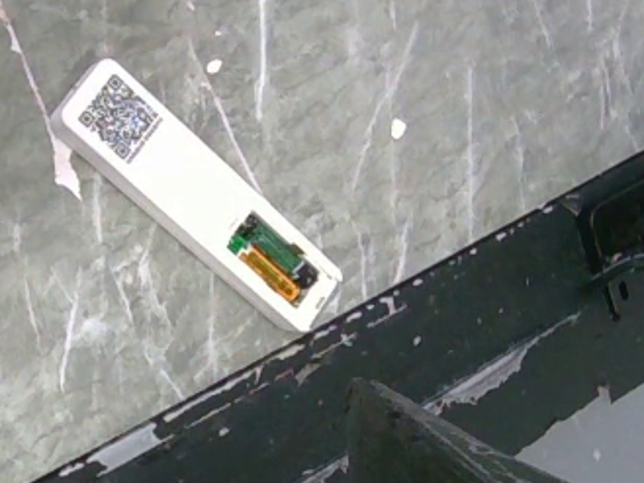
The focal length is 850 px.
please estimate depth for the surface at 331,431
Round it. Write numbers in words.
forty-two centimetres

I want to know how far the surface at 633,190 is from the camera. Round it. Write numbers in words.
fifty-three centimetres

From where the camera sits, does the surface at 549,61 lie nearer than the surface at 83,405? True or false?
false

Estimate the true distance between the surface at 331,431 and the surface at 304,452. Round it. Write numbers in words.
two centimetres

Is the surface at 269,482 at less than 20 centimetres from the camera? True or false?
false

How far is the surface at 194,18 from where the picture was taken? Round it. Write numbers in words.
thirty-eight centimetres

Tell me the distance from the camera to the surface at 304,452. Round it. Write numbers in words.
forty-one centimetres

